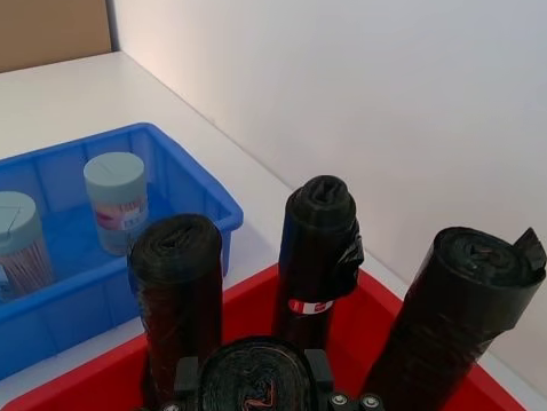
(1) Seen from the camera, which is farther off, the point at (48, 242) or the point at (429, 355)?
Solution: The point at (48, 242)
(2) In this picture, how far from the camera is the point at (93, 363)? Answer in metres.
Solution: About 0.247 m
(3) Along the viewing direction, how far away is the point at (364, 58)? Answer in metres.
Solution: About 0.376 m
(4) As seen in the photo, which lies farther from the camera: the point at (457, 14) or the point at (402, 368)?
Solution: The point at (457, 14)
(5) Estimate the distance from the camera to the point at (8, 105). Answer in metres.
Solution: About 0.592 m
(6) Report the point-to-point distance between the point at (8, 105) and the point at (93, 363). Answer in metres.
Solution: About 0.486 m
